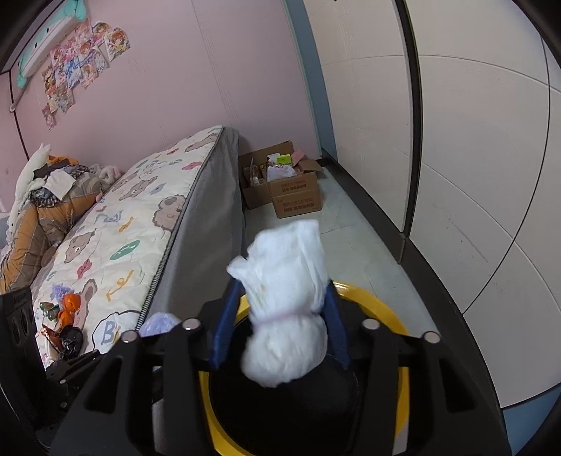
Question: Where along the depth axis is pixel (376, 170), counting from the camera?
Answer: Roughly 33.0 inches

Question: Tell me the distance between pixel (120, 106) and pixel (173, 247).
Answer: Roughly 63.0 inches

Question: Pixel (364, 227) nearer to the lens than pixel (112, 329)? Return a boolean.
Answer: False

Question: Which is nearer to the camera, would you say: pixel (295, 46) or pixel (173, 247)?
Answer: Pixel (173, 247)

Question: Please compute the straight-line distance between pixel (453, 126) and pixel (295, 46).
Answer: Roughly 52.4 inches

